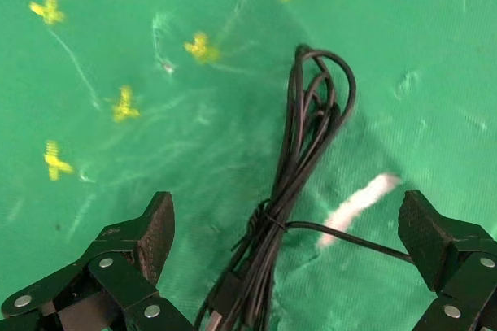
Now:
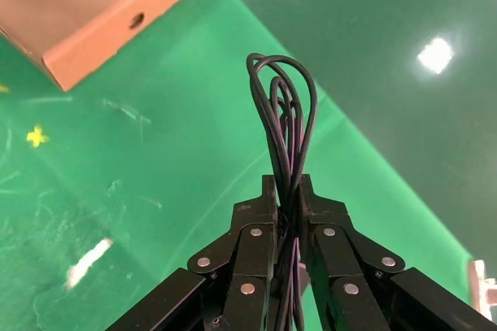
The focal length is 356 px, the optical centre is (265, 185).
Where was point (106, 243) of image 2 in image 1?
[388, 181]
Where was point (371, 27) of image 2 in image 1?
out of view
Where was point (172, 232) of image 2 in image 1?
out of view
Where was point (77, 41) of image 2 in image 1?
out of view
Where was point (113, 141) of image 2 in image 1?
out of view
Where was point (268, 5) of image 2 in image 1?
out of view
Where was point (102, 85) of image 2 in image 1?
out of view
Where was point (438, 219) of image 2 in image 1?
out of view
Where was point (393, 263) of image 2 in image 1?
on the gripper
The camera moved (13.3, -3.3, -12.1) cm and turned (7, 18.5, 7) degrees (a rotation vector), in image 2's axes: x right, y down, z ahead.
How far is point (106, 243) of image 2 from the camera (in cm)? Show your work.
In image 1: (388, 181)
Lens distortion: small
Without the rotation = (388, 181) rotated by (-7, -18.5, -7) degrees = (270, 217)
Shift in x = 270 − 106 = 164 px
Pixels from centre = 270 − 265 = 5 px
Depth = (focal length × move right − pixels from centre × move ahead) / shift = (356 × 13.3 − 5 × (-12.1)) / 164 = (4734.8 − (-60.5)) / 164 = 4795.3 / 164 = 29.2 cm
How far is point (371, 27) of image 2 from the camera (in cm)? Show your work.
In image 1: out of view, so can't triangulate
Estimated depth ≈ 43.8 cm
